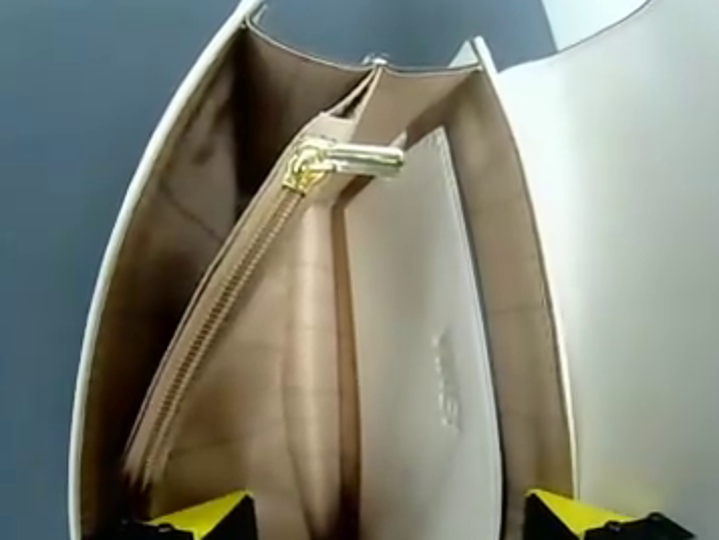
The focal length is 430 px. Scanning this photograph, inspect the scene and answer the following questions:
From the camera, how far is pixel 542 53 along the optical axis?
1.203 ft

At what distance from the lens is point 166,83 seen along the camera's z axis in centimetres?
19.2

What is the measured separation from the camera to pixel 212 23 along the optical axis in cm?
21.1

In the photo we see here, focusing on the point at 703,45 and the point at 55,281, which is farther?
the point at 55,281

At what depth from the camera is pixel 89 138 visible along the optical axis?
169mm

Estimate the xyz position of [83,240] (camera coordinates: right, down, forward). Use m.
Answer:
(-0.121, -0.018, 0.160)

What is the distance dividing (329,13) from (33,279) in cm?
23.3

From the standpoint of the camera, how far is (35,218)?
15.1 cm

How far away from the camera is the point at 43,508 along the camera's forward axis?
12.3 centimetres

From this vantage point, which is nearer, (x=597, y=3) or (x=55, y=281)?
(x=55, y=281)

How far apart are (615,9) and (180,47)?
39.2cm

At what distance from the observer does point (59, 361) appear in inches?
5.67

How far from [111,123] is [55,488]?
0.166 metres

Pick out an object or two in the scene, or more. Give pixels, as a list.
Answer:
- bag (419,365)

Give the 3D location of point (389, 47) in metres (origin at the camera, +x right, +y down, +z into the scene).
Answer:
(0.018, -0.155, 0.266)

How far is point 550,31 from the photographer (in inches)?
15.44

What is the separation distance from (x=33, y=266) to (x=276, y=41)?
17.8 centimetres
